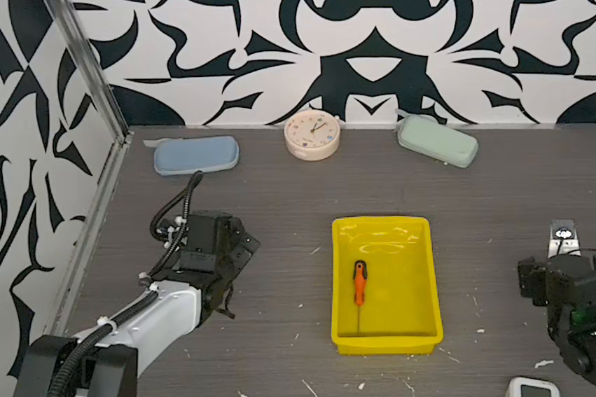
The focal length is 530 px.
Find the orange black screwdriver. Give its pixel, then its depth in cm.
(361, 267), 97.5 cm
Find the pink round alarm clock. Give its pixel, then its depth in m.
(311, 135), 1.189 m
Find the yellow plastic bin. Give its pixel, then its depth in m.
(399, 316), 0.936 m
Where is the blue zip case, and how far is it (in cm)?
(195, 153), 115.1 cm
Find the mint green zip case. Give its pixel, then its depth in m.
(445, 143), 1.183 m
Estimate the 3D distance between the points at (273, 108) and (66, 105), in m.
0.429
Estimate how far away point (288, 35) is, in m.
1.101
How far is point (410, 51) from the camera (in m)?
1.129
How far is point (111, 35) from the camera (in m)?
1.087
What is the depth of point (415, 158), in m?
1.181
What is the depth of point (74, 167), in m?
1.112
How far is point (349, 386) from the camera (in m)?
0.865
